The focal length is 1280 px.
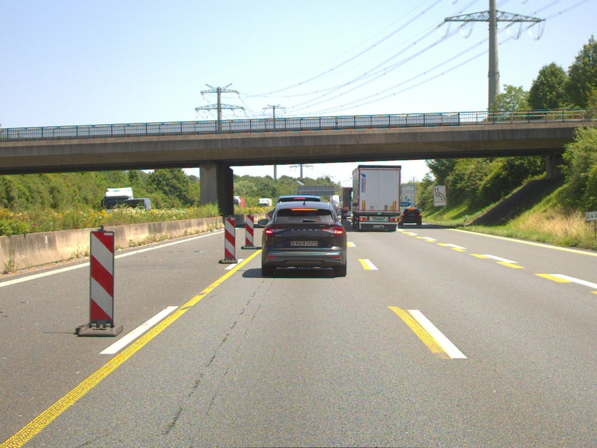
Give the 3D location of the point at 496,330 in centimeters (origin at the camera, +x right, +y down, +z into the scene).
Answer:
(242, 130, 1561)

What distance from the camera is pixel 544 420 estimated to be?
9103 mm

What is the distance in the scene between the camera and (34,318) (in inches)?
659

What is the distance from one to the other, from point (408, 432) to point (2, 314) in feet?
32.0

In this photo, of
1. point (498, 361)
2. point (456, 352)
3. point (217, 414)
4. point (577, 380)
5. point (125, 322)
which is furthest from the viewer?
point (125, 322)

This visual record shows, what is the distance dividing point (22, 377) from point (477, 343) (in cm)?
526

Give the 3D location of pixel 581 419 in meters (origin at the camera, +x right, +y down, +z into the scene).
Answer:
(2.02, 1.39, 9.09)

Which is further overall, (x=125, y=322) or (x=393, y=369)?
(x=125, y=322)

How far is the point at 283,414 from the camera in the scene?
9.27m

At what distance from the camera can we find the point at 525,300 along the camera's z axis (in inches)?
806

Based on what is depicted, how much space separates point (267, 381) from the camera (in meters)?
10.9

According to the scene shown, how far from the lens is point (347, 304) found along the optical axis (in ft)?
64.1

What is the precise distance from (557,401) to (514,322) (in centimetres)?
686

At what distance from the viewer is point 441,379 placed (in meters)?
11.1

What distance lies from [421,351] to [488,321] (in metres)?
3.54

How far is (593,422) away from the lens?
355 inches

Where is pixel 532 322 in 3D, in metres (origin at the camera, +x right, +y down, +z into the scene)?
(3.09, 1.29, 16.85)

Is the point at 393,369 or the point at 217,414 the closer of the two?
the point at 217,414

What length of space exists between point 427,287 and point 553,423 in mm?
15026

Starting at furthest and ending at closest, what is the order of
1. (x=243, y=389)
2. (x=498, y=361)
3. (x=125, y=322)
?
1. (x=125, y=322)
2. (x=498, y=361)
3. (x=243, y=389)

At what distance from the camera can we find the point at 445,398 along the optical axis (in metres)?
10.2

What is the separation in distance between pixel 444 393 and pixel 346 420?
1.61 meters

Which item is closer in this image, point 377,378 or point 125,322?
point 377,378
